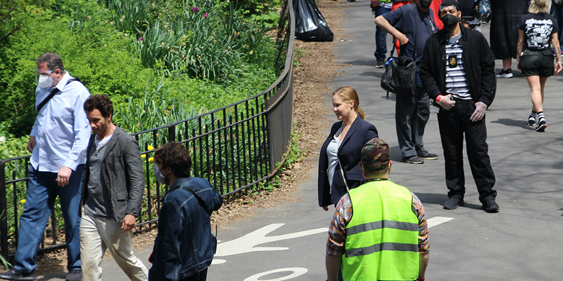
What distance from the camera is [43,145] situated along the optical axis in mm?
10648

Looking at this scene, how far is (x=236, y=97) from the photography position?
2122 cm

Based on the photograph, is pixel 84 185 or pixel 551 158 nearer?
pixel 84 185

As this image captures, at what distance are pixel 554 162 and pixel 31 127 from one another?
24.2 feet

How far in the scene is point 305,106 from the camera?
23156mm

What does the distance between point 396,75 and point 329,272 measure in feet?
30.7

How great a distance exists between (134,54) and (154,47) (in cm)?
65

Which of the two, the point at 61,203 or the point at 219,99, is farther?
the point at 219,99

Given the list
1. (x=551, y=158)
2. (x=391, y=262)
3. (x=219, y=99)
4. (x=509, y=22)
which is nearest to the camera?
(x=391, y=262)

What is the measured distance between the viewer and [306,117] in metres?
22.0

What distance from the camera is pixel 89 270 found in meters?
9.41

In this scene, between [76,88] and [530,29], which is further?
[530,29]

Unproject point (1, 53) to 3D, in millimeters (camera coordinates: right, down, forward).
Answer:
(-4188, -1303, 18641)

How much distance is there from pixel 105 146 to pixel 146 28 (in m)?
15.5

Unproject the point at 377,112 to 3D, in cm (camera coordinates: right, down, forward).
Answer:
(167, -49, 2161)

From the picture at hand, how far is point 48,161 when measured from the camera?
418 inches

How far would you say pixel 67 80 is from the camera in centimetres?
1076

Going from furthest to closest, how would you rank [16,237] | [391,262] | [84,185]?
[16,237]
[84,185]
[391,262]

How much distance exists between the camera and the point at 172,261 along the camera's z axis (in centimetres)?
731

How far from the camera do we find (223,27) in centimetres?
2669

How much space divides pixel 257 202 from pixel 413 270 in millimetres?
8784

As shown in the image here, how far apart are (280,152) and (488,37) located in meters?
16.4

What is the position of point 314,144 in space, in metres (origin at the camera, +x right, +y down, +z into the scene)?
(0.50, 0.06, 19.23)
